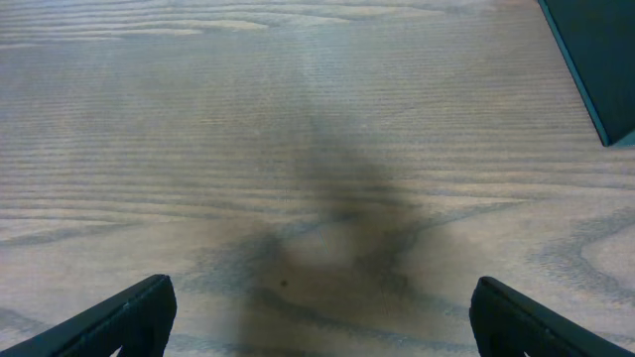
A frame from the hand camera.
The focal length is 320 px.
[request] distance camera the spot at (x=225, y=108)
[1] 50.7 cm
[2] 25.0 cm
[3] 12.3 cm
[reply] [2] 25.0 cm
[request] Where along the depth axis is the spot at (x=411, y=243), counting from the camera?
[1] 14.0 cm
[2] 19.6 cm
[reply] [2] 19.6 cm
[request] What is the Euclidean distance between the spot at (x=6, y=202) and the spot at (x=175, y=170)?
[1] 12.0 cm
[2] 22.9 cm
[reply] [1] 12.0 cm
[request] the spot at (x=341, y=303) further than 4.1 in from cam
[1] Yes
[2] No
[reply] [1] Yes
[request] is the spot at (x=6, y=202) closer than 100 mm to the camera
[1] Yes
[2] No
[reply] [2] No
